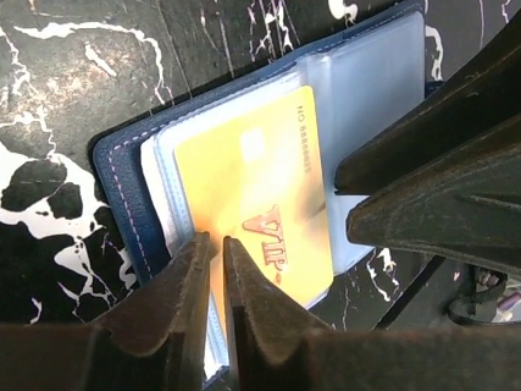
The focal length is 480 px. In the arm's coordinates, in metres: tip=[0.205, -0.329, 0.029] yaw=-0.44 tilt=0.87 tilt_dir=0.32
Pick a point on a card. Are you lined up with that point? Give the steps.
Card: pixel (248, 185)
Spot straight below the gripper: (212, 246)
Gap right in the picture ≈ 0.016 m
Gap up in the picture ≈ 0.016 m
Picture right, in the arm's axes = (cos(yaw), sin(yaw)) = (cos(-0.44), sin(-0.44)) = (0.905, -0.426)
Picture up, in the arm's axes = (-sin(yaw), cos(yaw)) = (0.426, 0.905)
Move = gap right × picture right + gap up × picture up = 0.016 × (0.905, -0.426) + 0.016 × (0.426, 0.905) = (0.021, 0.008) m
Goal = tip + move = (0.205, -0.329) + (0.021, 0.008) = (0.226, -0.321) m
Length of the move = √(0.021² + 0.008²) = 0.022 m
Lined up (within 0.02 m)? 0.022 ≥ 0.02, so no
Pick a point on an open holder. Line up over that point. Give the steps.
Open holder: pixel (115, 168)
Spot straight below the gripper: (212, 246)
Gap right in the picture ≈ -0.028 m
Gap up in the picture ≈ 0.028 m
Picture right, in the arm's axes = (cos(yaw), sin(yaw)) = (cos(-0.44), sin(-0.44)) = (0.905, -0.426)
Picture up, in the arm's axes = (-sin(yaw), cos(yaw)) = (0.426, 0.905)
Move = gap right × picture right + gap up × picture up = -0.028 × (0.905, -0.426) + 0.028 × (0.426, 0.905) = (-0.013, 0.037) m
Goal = tip + move = (0.205, -0.329) + (-0.013, 0.037) = (0.192, -0.292) m
Length of the move = √((-0.013)² + 0.037²) = 0.039 m
Lined up before the move (within 0.02 m)? 0.039 ≥ 0.02, so no
